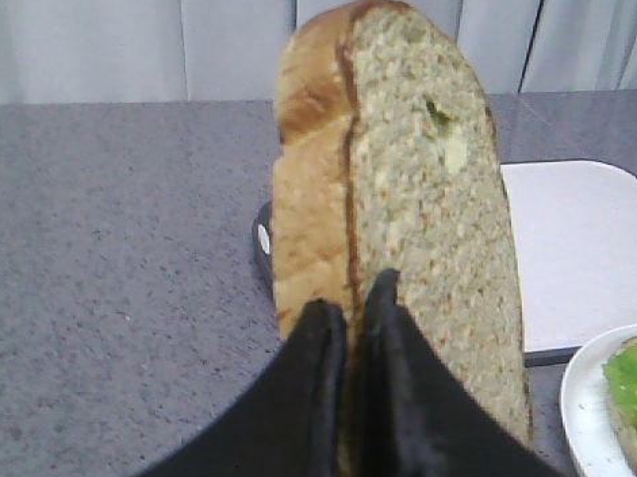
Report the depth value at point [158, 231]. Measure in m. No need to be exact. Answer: 0.51
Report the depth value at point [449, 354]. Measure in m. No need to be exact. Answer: 0.15
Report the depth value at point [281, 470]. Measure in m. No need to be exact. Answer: 0.07
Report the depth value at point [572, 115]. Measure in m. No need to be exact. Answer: 0.74
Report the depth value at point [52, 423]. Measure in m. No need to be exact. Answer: 0.36
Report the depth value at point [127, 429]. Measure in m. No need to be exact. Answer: 0.36
